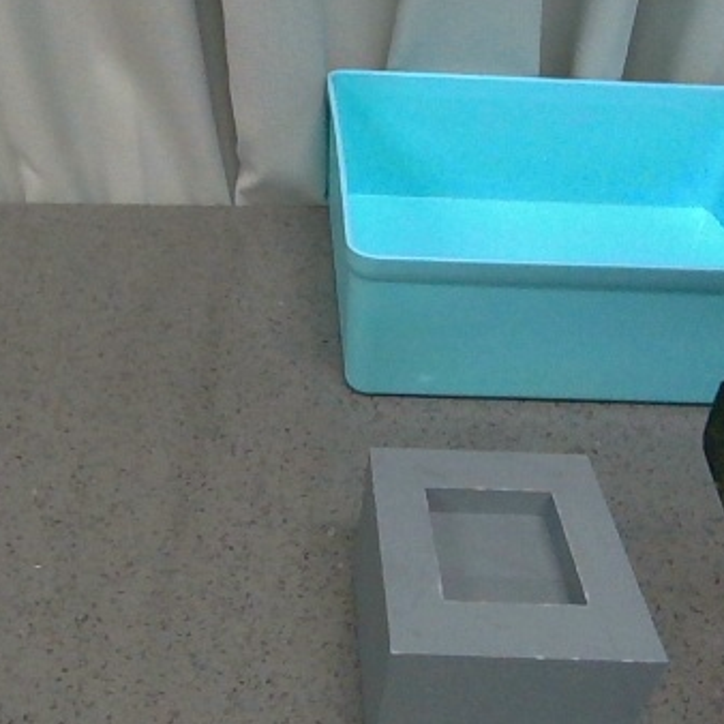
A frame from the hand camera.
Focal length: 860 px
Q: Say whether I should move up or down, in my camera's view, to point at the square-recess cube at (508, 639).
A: Down.
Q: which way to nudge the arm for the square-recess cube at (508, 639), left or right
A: Right.
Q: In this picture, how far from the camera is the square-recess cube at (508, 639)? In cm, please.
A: 28.2 cm.
